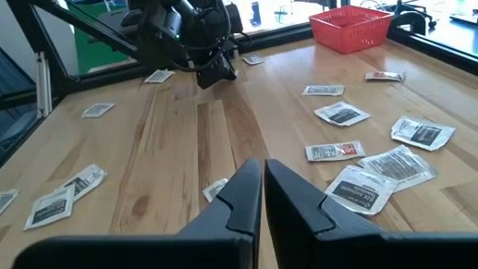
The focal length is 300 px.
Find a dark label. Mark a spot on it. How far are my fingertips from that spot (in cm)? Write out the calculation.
Where the fingertips would meet: pixel (266, 170), depth ≈ 10.9 cm
Dark label: pixel (353, 192), depth ≈ 28.2 cm
Forward = object depth − fingertip depth = 28.2 − 10.9 = 17.3 cm
Right of the fingertips ≈ 9.9 cm
Down from the fingertips ≈ 5.1 cm
Straight-line distance = √(forward² + right² + down²) = √(17.3² + 9.9² + 5.1²) = 20.6 cm
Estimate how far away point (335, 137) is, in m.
0.364
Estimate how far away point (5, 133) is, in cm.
256.1
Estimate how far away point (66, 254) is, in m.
0.035
